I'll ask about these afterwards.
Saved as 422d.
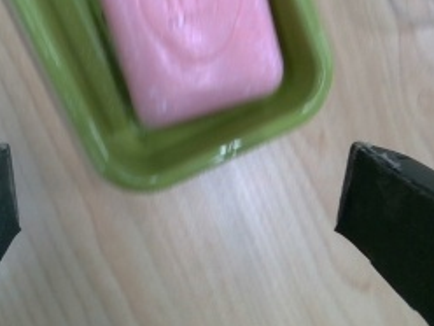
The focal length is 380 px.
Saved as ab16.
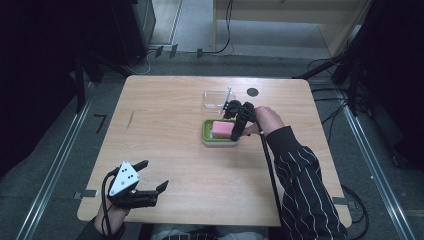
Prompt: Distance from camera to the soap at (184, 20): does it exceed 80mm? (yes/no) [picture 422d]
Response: yes

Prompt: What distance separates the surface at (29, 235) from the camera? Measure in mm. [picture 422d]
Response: Roughly 159mm.

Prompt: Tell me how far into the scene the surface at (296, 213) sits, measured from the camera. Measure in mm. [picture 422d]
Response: Maybe 192mm.

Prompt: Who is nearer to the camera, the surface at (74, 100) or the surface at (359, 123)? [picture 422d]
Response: That's the surface at (74, 100).

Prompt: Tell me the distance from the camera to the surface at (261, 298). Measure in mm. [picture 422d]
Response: About 195mm.

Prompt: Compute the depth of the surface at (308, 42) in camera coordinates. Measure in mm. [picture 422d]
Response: 142mm or so.

